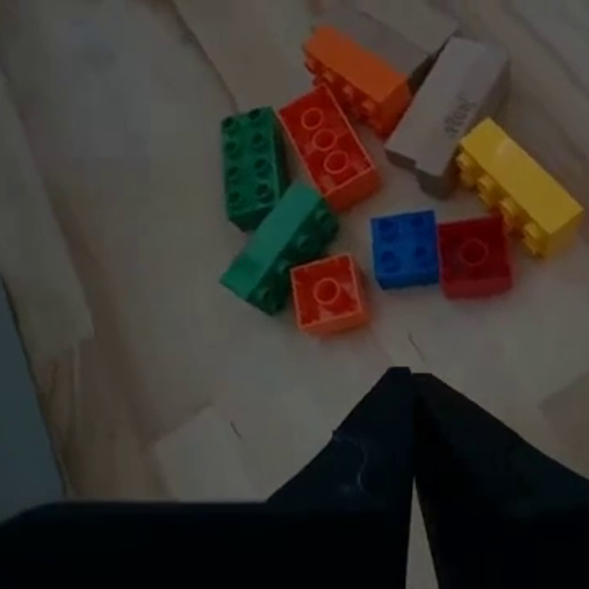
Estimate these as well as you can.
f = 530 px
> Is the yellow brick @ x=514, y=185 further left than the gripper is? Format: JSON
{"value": false}
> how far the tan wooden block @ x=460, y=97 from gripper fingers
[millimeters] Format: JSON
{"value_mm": 205}
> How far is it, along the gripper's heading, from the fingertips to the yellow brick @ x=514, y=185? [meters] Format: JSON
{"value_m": 0.148}
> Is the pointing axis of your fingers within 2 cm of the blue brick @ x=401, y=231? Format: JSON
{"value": true}
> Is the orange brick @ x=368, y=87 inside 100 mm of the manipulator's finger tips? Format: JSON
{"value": false}
